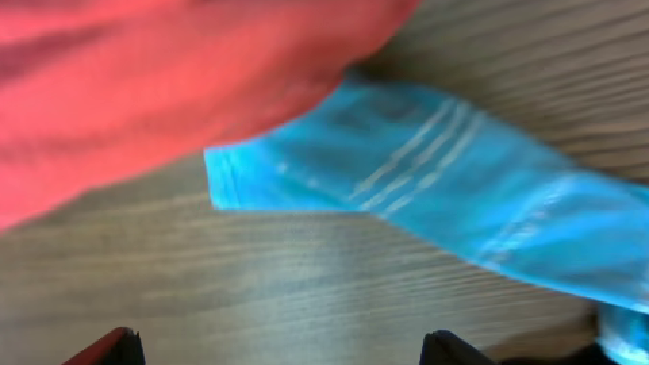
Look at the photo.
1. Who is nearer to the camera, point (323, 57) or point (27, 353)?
Looks like point (323, 57).
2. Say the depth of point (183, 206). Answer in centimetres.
The depth is 27.5 cm.
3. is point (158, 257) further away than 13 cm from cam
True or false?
true
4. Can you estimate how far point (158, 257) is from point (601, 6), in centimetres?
About 28.8 cm, straight-line.
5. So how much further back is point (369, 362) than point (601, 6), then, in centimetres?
9.1 cm farther.
